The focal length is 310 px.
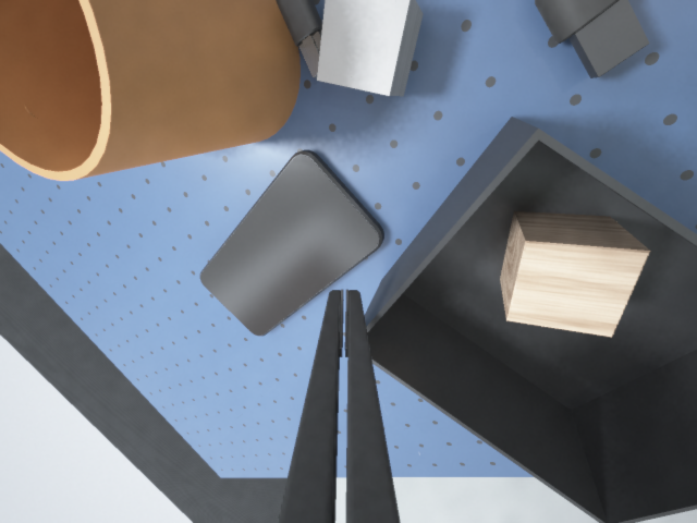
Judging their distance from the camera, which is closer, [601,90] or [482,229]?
[601,90]

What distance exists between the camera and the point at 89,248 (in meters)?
0.296

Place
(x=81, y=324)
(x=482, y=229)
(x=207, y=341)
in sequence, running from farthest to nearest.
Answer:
(x=81, y=324)
(x=207, y=341)
(x=482, y=229)

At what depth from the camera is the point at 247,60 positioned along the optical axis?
12.1 centimetres

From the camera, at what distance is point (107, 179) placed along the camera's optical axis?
0.801 feet

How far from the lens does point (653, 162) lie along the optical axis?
129mm

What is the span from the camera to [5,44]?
0.111 m

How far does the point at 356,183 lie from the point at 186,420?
39.5cm

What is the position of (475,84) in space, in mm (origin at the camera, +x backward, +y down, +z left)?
(-137, -79, -57)

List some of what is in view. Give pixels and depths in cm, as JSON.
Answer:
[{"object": "cube", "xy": [369, 44], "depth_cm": 11.6}, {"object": "plug", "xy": [304, 28], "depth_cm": 13.9}, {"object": "bin", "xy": [541, 379], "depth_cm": 19.0}, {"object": "phone", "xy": [291, 245], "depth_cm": 20.2}, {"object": "mug", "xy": [148, 81], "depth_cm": 8.7}, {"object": "block", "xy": [570, 271], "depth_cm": 11.9}]

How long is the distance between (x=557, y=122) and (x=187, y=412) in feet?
1.509

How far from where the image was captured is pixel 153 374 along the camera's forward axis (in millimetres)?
369

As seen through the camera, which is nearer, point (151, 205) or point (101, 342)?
point (151, 205)

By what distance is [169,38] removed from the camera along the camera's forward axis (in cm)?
8.9

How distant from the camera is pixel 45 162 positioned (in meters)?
0.106

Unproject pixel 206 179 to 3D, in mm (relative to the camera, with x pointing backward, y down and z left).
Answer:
(-211, -57, 98)

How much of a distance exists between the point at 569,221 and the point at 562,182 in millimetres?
19

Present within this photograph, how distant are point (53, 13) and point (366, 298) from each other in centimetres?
19.9
